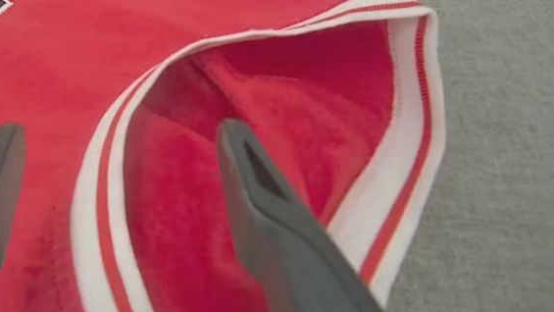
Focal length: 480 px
### what is distance of the spot at 157,14 to the camera
Report lengths in metres.
0.185m

### depth from camera for the spot at 386,151
Report lengths in metres.
0.174m

### Out of the spot at 74,111 and the spot at 412,131, which one is the farther away?
the spot at 412,131

### the depth at the spot at 440,203, in metres?
0.167m

### What distance is the spot at 170,92 from the camera at, in metres?
0.166m

